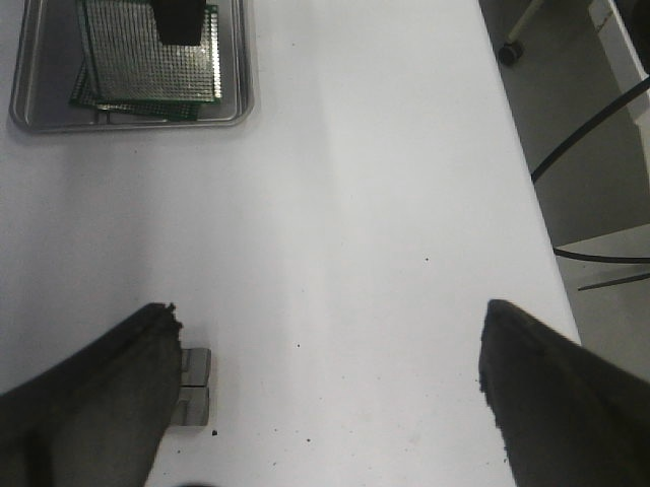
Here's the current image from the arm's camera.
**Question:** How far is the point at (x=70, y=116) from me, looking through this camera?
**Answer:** 0.311 m.

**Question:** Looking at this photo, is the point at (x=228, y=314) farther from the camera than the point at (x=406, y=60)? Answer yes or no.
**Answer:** No.

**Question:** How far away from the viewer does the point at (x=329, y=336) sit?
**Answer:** 0.278 m.

